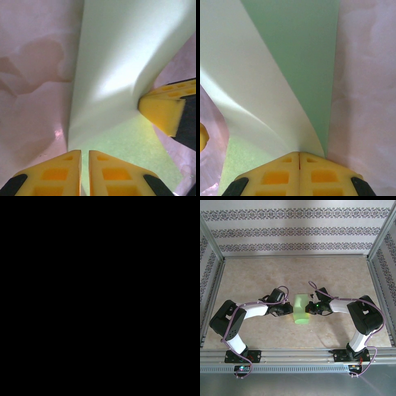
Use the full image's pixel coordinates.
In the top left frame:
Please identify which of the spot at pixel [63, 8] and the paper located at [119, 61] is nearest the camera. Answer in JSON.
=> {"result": "spot at pixel [63, 8]"}
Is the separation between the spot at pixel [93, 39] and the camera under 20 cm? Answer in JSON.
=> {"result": true}
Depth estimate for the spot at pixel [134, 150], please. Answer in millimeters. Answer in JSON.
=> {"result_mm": 167}
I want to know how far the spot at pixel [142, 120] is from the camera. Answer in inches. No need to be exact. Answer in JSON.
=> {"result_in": 7}
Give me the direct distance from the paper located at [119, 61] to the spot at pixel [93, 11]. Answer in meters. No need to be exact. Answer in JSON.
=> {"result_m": 0.04}
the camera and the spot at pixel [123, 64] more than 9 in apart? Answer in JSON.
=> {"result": false}
